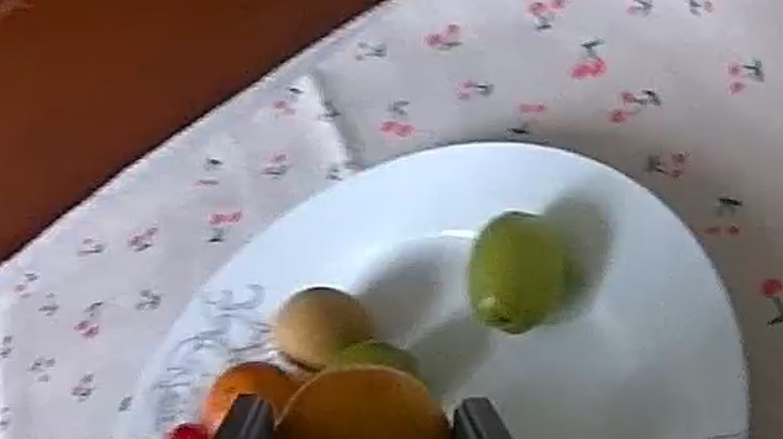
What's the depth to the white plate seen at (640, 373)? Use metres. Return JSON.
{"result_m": 0.231}
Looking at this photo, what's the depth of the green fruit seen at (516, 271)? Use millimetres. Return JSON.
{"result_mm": 250}
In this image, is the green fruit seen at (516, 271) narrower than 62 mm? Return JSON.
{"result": true}
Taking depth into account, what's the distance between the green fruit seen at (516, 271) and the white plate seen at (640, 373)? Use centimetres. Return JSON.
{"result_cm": 4.4}
